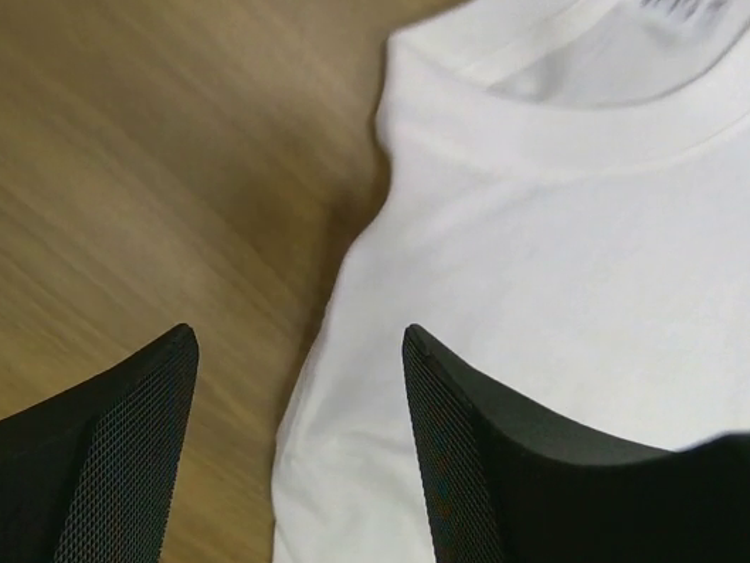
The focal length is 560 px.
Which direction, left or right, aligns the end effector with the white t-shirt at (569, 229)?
right
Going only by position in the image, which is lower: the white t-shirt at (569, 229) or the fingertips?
the fingertips
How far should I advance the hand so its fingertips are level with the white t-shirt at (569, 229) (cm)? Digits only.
6.4
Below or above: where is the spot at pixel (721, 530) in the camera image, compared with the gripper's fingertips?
below
